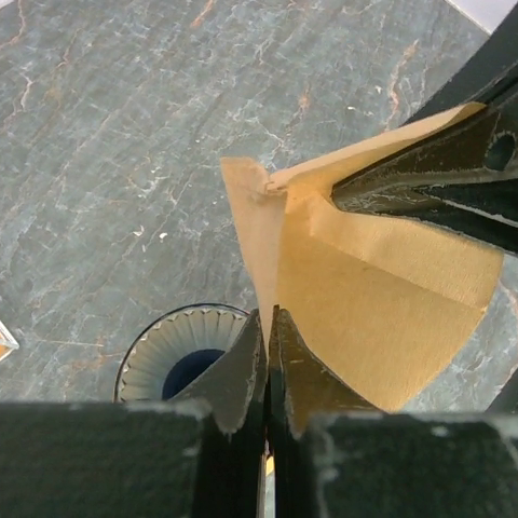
### In the left-right direction, how far is the filter located at (187, 339) from the fingers?
0.056 meters left

### Moving forward 0.1 meters along where it's aimed, does the hand stay short of the filter located at (187, 339)? Write 1 for yes and 0 for no.
0

